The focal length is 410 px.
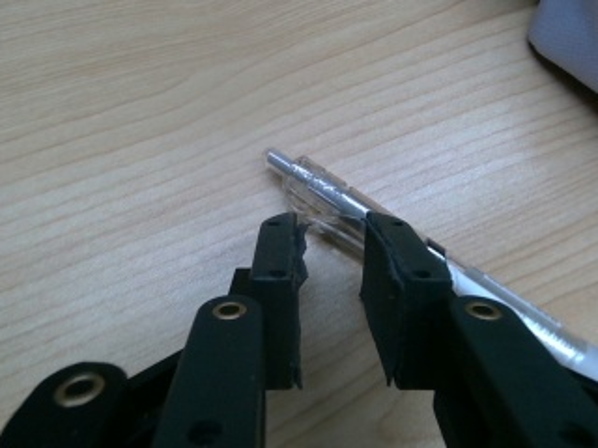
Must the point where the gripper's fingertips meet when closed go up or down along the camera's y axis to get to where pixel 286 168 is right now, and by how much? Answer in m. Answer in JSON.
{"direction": "up", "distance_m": 0.022}

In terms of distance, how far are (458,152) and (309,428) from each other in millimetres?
95

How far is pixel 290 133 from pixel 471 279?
0.244ft

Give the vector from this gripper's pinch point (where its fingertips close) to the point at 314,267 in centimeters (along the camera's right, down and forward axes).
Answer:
(-0.4, 0.4, -1.0)

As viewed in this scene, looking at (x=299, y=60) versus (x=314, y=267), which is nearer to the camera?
(x=314, y=267)

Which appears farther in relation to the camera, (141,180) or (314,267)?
(141,180)

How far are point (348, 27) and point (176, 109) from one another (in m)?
0.075

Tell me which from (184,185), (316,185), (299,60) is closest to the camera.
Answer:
(316,185)

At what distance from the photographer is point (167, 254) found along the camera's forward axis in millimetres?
117

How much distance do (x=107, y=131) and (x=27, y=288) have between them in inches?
2.23

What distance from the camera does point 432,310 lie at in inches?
2.85

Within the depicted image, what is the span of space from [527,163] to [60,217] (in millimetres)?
148

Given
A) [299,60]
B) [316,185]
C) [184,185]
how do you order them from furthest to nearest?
[299,60] → [184,185] → [316,185]

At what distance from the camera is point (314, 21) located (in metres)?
0.161

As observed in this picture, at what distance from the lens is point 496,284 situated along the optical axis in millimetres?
99

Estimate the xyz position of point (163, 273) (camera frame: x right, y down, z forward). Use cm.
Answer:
(-3.9, 1.4, 11.4)

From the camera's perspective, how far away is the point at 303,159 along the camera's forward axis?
0.117 m

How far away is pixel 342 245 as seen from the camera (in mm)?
102

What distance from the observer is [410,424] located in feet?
0.320

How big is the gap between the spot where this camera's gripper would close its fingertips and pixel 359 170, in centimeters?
3.1

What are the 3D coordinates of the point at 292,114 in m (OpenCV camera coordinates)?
(-0.002, -0.038, 0.140)

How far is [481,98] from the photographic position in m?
0.143

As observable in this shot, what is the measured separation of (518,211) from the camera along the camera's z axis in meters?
0.123

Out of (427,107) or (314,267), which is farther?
(427,107)

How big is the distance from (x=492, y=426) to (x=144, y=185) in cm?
11.2

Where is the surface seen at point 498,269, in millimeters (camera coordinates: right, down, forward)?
(56, 13, 115)

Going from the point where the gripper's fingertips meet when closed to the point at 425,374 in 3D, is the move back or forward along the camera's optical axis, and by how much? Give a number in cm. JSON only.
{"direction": "back", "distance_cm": 3.8}
